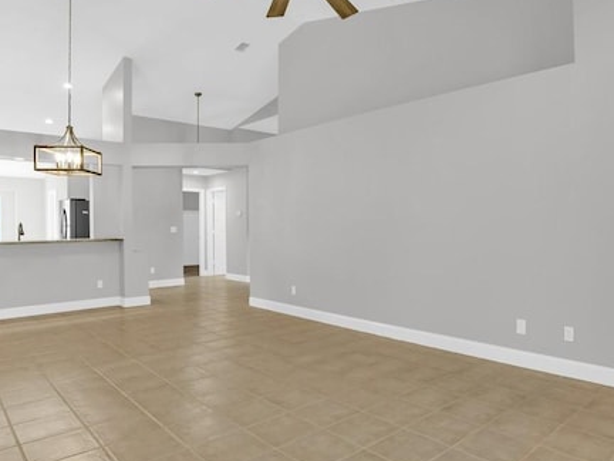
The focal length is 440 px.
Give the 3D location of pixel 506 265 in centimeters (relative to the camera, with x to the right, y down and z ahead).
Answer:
(181, 32, 386)

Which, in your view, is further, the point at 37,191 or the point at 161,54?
the point at 37,191

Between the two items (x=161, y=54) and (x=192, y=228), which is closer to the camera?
(x=161, y=54)

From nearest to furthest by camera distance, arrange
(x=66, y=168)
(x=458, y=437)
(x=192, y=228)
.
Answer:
(x=458, y=437) < (x=66, y=168) < (x=192, y=228)

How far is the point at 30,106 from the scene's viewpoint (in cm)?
831

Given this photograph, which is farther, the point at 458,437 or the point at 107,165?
the point at 107,165

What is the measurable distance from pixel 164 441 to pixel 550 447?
2.19 meters

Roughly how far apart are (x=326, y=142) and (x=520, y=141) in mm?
2640

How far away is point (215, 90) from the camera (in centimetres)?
830

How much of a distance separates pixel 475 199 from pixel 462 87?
1.40m

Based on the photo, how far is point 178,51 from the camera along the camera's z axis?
699 centimetres

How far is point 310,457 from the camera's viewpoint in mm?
2380

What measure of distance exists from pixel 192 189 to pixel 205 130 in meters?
2.10

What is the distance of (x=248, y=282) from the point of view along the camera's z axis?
10.1 m

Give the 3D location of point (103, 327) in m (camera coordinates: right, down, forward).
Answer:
(-2.50, 1.21, 5.79)

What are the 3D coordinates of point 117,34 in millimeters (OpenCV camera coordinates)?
(-2469, -2575, 6203)

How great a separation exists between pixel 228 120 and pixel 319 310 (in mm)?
5508

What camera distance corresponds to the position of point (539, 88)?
3.63 meters

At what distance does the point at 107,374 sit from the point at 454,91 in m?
4.13

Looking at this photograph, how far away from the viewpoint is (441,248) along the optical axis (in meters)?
4.41

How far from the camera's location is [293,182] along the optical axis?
250 inches

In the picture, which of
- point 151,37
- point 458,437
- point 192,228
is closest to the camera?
point 458,437

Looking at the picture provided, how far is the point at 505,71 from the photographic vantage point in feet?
14.3
